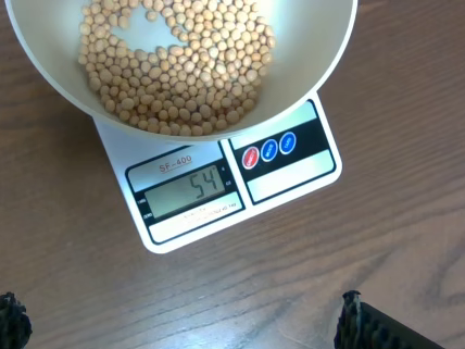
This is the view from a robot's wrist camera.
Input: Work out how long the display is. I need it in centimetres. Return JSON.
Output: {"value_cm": 5.2}
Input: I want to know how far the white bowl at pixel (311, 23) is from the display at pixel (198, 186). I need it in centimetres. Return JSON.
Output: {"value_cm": 12.7}
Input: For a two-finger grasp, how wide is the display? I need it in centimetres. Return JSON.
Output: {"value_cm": 1.9}
